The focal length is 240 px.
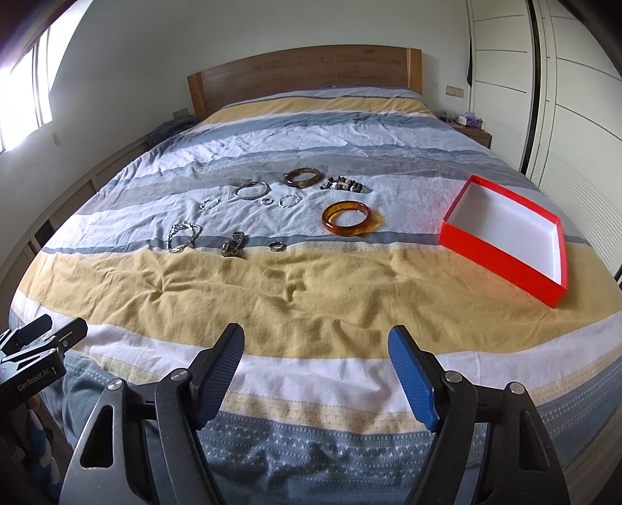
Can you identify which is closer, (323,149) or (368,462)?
(368,462)

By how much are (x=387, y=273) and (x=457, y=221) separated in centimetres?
16.9

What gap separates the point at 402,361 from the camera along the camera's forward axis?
0.092 metres

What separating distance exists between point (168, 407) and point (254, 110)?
1577mm

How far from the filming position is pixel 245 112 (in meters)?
1.226

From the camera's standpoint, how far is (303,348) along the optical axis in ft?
0.707

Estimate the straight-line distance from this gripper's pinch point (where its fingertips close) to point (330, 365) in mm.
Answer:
90

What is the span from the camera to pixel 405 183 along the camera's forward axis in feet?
1.369

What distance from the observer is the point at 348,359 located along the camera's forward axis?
20.1 centimetres

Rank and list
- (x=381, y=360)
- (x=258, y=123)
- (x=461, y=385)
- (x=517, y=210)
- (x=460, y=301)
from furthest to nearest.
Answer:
(x=258, y=123)
(x=517, y=210)
(x=460, y=301)
(x=381, y=360)
(x=461, y=385)

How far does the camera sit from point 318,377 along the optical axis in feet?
0.620

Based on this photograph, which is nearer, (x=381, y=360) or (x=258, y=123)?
(x=381, y=360)

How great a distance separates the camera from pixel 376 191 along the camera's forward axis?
1.325 ft

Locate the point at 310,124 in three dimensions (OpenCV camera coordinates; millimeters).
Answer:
(-28, -594, 895)

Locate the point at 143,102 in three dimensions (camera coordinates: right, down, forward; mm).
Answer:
(-1471, -1377, 1272)

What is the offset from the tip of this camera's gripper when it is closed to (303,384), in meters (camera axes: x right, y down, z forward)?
(-0.012, 0.062, 0.051)

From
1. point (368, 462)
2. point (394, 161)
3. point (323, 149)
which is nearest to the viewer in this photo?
point (368, 462)

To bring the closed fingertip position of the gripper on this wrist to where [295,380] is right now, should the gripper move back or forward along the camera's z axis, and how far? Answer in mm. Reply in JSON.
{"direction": "forward", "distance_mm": 55}

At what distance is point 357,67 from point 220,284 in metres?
1.837

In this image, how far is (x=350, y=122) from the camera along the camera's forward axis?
887 mm

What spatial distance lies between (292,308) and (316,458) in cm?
15.1

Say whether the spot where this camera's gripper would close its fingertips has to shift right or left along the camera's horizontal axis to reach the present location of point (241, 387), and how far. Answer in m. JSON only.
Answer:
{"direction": "left", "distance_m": 0.065}

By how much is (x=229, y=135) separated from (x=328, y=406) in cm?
111.9

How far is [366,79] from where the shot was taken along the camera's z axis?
4.454ft

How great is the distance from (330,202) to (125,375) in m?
0.385

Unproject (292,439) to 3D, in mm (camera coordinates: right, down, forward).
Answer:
(-18, 134, 147)

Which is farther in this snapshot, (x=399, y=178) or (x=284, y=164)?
(x=284, y=164)
